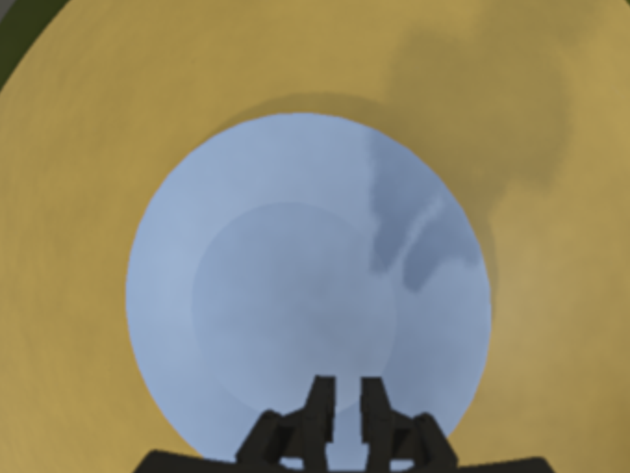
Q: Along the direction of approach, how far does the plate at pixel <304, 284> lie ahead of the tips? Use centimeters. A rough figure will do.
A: 6 cm
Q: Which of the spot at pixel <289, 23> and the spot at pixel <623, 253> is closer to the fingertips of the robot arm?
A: the spot at pixel <623, 253>
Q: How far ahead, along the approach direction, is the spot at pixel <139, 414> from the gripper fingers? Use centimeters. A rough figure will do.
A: 8 cm
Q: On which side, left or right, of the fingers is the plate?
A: left
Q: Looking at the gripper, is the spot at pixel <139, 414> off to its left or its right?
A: left
